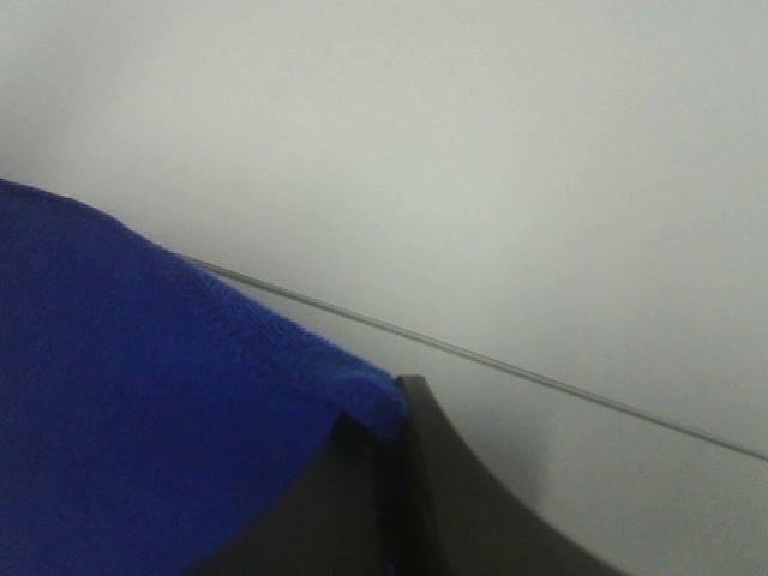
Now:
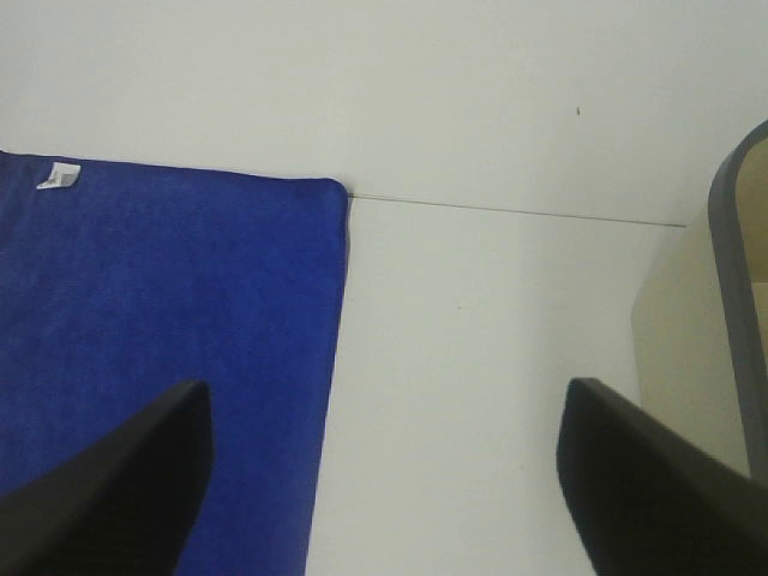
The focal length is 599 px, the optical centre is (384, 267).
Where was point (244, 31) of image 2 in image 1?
[333, 22]
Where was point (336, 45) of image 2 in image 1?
[497, 73]
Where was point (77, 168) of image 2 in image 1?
out of view
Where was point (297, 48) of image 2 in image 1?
[422, 66]
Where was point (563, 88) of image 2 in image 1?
out of view
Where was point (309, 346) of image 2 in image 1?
out of view
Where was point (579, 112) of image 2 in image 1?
out of view
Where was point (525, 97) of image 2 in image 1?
out of view
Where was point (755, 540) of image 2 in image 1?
on the gripper
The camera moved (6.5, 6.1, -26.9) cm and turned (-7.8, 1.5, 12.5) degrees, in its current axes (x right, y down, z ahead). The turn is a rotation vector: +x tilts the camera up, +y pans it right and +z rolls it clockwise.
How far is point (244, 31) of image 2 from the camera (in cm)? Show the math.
Match in image 1: (333, 22)
Lens distortion: small
Without the rotation = (333, 22) rotated by (7.8, -1.5, -12.5) degrees = (248, -60)
Shift in y = -60 − 31 = -91 px
Pixels from centre = -60 − 267 = -327 px
Depth = (focal length × move down − pixels from centre × move ahead) ÷ shift = (599 × 6.1 − (-327) × (-26.9)) ÷ (-91) = (3653.9 − 8796.3) ÷ (-91) = -5142.4 ÷ (-91) = 56.5 cm
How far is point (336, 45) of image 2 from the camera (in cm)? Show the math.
Match in image 1: (497, 73)
Lens distortion: small
Without the rotation = (497, 73) rotated by (7.8, -1.5, -12.5) degrees = (431, -40)
Shift in x = 431 − 336 = 95 px
Pixels from centre = 431 − 384 = 47 px
Depth = (focal length × move right − pixels from centre × move ahead) ÷ shift = (599 × 6.5 − 47 × (-26.9)) ÷ 95 = (3893.5 − (-1264.3)) ÷ 95 = 5157.8 ÷ 95 = 54.3 cm
